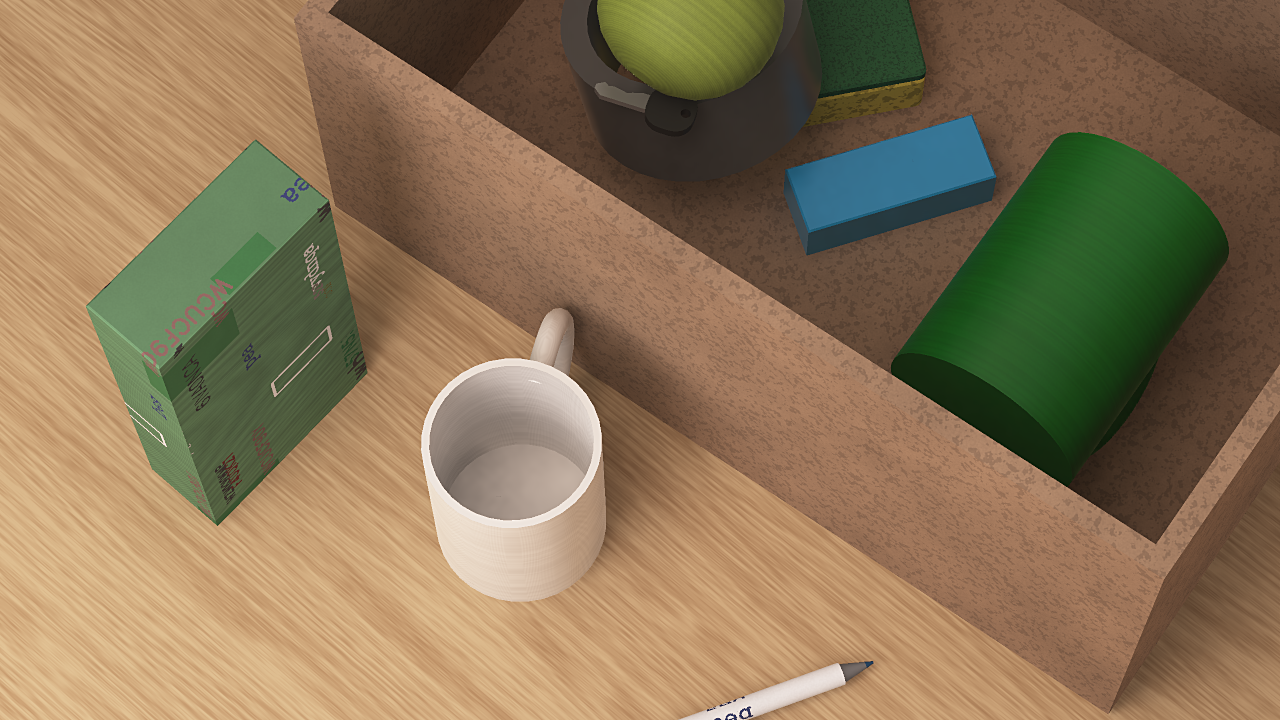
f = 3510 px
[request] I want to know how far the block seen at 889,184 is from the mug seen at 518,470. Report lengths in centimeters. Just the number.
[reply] 19
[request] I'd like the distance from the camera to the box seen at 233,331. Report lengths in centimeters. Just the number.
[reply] 128
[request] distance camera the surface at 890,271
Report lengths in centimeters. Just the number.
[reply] 144
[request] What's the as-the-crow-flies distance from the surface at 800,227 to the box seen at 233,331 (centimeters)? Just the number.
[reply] 27
